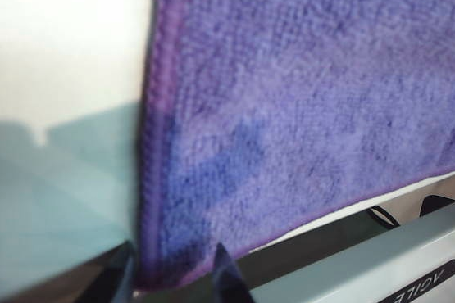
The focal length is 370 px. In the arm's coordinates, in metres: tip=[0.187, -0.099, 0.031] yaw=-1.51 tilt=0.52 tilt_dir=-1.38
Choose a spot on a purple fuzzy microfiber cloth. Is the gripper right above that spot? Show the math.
Purple fuzzy microfiber cloth: pixel (305, 87)
Spot straight below the gripper: (158, 231)
Offset right in the image ≈ 0.046 m
Offset up in the image ≈ 0.035 m
Image right, in the arm's axes = (cos(yaw), sin(yaw)) = (cos(-1.51), sin(-1.51)) = (0.061, -0.998)
Image up, in the arm's axes = (-sin(yaw), cos(yaw)) = (0.998, 0.061)
Move = offset right · image right + offset up · image up = 0.046 · (0.061, -0.998) + 0.035 · (0.998, 0.061) = (0.038, -0.044) m
New position = tip + move = (0.187, -0.099) + (0.038, -0.044) = (0.225, -0.143) m
Length of the move = √(0.038² + (-0.044)²) = 0.058 m
Lined up (within 0.02 m)? 0.058 ≥ 0.02, so no
